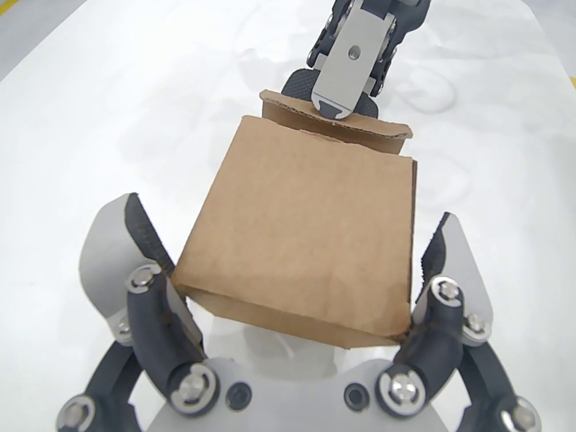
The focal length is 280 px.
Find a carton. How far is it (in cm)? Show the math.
Pixel: (307, 239)
Edge pixels: (208, 195), (411, 245)
Apparent size = √((411 − 208)² + (245 − 195)²) = 209 px
Physical size ≈ 8.0 cm
Distance from the camera = focal length × physical size ÷ apparent size = 280 × 8.0 ÷ 209 = 10.7 cm
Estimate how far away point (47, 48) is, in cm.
25.3
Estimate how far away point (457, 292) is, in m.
0.084
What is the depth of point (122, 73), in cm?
24.5
